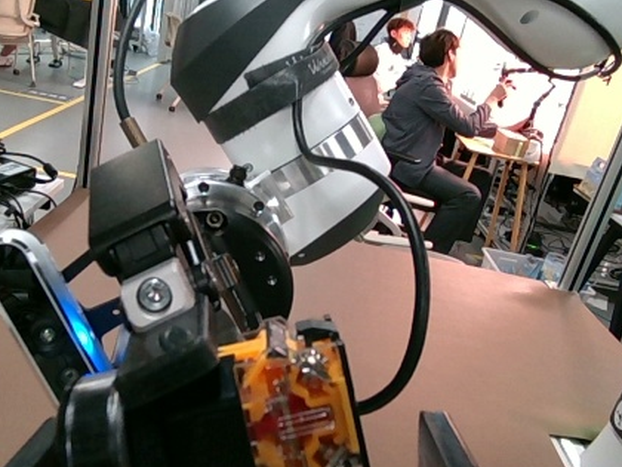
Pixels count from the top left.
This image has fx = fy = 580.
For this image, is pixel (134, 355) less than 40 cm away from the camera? Yes
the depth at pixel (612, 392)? 103.7 cm
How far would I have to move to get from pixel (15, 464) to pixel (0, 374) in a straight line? 70.8 cm
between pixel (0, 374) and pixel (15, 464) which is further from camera Pixel (0, 374)
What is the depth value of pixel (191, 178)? 34.0 cm
